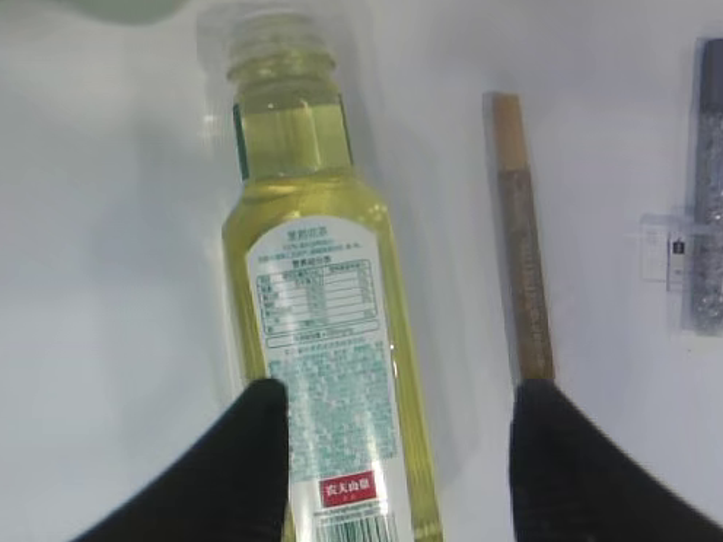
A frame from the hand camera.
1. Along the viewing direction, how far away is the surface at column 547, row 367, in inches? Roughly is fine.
approx. 11 inches
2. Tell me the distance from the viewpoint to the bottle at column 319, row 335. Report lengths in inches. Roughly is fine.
approx. 9 inches
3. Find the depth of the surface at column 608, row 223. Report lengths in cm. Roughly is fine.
approx. 30 centimeters
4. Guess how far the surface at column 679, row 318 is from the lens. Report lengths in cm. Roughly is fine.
approx. 31 centimeters
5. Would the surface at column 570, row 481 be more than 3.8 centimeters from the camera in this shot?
yes
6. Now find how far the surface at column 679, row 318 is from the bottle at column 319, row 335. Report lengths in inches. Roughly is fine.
approx. 7 inches
